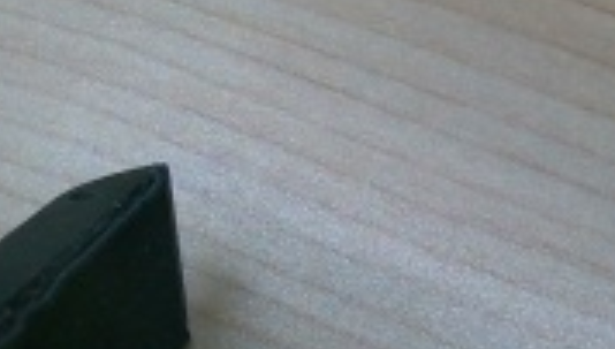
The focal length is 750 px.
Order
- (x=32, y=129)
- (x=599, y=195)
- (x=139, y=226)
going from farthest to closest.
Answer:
(x=32, y=129)
(x=599, y=195)
(x=139, y=226)

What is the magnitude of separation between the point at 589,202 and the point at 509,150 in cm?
1.3

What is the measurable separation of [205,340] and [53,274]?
0.128 feet

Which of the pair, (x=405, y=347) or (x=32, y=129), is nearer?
(x=405, y=347)

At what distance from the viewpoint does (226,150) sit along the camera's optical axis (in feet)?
0.367

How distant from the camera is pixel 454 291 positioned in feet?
0.321

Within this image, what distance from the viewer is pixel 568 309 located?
9.4 centimetres

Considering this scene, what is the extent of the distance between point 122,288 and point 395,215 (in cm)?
4.1

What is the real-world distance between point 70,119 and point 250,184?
3.0cm

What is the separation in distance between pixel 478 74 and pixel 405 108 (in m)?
0.012

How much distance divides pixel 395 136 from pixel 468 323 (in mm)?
29

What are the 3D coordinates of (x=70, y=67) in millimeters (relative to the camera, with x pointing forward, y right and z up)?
(122, -35, 16)

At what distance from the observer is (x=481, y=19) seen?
0.112 m

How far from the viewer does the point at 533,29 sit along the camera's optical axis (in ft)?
0.361

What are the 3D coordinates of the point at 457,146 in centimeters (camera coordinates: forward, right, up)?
(10.5, 2.2, 0.4)

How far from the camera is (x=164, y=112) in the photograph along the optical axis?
0.381 ft

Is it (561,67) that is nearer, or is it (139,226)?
(139,226)

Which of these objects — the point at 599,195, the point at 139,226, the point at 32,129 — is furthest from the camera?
the point at 32,129

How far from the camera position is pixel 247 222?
0.351ft

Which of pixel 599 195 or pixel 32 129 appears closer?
pixel 599 195

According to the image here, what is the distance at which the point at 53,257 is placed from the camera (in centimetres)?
6.7

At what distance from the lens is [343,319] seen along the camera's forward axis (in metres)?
0.099

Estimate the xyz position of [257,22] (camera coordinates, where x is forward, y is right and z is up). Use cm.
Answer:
(11.9, -0.7, 2.4)
